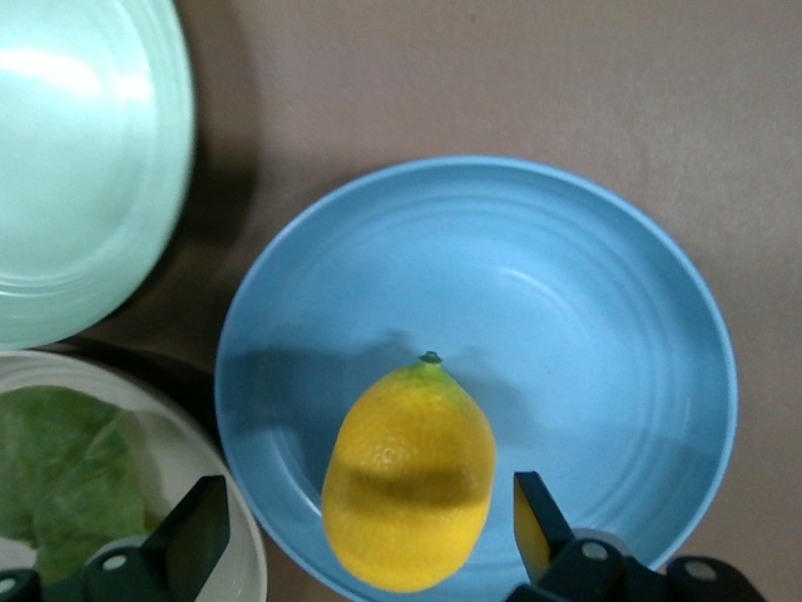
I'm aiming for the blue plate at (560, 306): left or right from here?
Pretty sure it's right.
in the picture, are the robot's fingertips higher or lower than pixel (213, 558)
In the picture, the robot's fingertips appear higher than pixel (213, 558).
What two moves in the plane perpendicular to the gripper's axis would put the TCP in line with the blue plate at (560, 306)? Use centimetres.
Shift 7.4 cm to the right and 5.4 cm up.
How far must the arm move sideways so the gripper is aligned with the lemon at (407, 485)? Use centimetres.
I'd say 1.2 cm to the right.
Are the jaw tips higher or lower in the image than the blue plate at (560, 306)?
The jaw tips are lower in the image.
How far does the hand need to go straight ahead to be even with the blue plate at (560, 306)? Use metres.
About 0.036 m along the axis.
